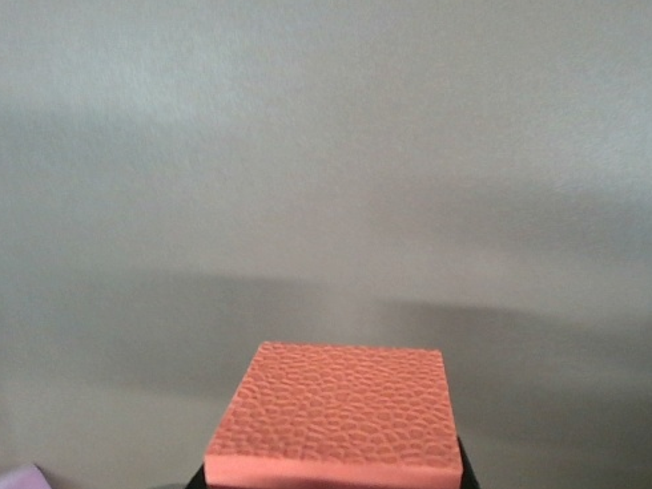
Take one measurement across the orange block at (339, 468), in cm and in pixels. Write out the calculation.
True size ≈ 6.1 cm
Opposite edges: (205, 468), (461, 468)
Size in the image = 461 − 205 = 256 px
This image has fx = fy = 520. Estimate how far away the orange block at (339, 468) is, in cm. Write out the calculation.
Distance = focal length × true size / size in the image = 520 × 6.1 / 256 = 12.4 cm
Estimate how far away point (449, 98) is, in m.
0.254
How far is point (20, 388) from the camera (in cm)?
30.4
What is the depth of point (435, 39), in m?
0.248
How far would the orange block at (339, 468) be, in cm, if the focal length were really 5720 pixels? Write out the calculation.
Distance = focal length × true size / size in the image = 5720 × 6.1 / 256 = 136.3 cm
